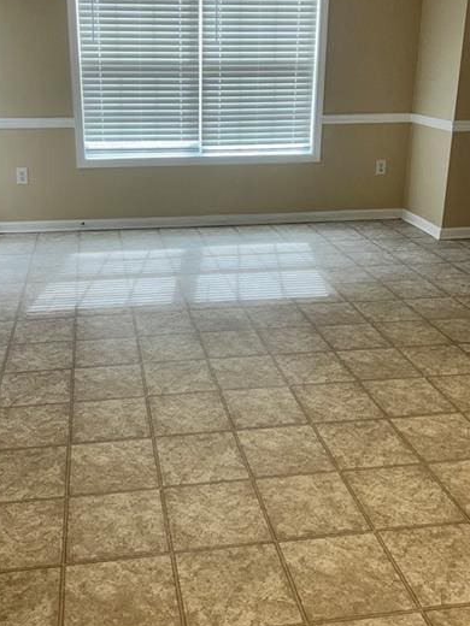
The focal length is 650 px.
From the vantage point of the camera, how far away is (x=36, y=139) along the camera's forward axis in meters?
4.68

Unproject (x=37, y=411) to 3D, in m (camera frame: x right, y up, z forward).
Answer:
(-0.79, -0.39, 2.61)

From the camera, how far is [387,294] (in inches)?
152

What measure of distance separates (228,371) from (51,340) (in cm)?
92

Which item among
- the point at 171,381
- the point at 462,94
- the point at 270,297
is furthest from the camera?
the point at 462,94

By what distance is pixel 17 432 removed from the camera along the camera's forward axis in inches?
97.1

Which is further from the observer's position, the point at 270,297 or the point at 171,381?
the point at 270,297

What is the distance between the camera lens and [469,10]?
4.31 metres

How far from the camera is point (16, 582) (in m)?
1.81

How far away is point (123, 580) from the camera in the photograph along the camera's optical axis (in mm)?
1833

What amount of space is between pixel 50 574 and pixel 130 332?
1.59m

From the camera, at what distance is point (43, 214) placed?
4903 mm

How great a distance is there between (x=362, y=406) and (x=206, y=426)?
2.12 feet

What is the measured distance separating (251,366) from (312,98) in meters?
2.83

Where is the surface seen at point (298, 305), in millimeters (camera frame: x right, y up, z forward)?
(350, 48, 3666)

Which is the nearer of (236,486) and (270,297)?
(236,486)

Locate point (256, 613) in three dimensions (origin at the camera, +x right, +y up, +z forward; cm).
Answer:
(5, -76, 175)

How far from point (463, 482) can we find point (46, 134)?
3.74 metres

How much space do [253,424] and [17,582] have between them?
3.43 ft

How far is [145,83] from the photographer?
4.72 metres

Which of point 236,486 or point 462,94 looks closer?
point 236,486

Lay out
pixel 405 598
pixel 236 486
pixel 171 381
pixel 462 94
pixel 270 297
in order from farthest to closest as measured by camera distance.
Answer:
pixel 462 94, pixel 270 297, pixel 171 381, pixel 236 486, pixel 405 598

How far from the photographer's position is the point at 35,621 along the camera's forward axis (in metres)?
1.70
